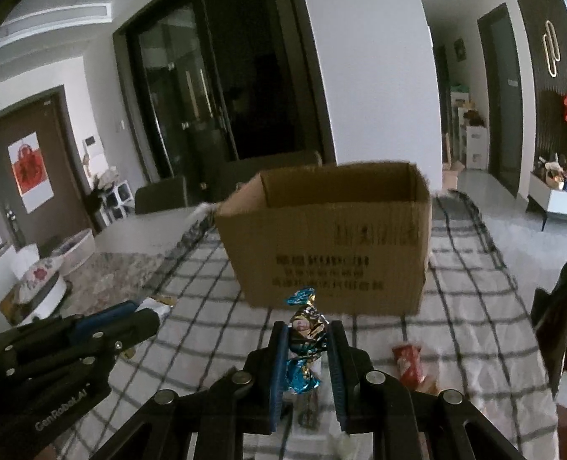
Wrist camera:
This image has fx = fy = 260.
Between the surface at (286, 238) and the surface at (422, 53), the greater distance from the camera belongs to the surface at (422, 53).
Of the surface at (201, 223) and the surface at (468, 138), the camera is farther from the surface at (468, 138).
Comparing the surface at (440, 365) with the surface at (224, 325), the nearer to the camera is the surface at (440, 365).
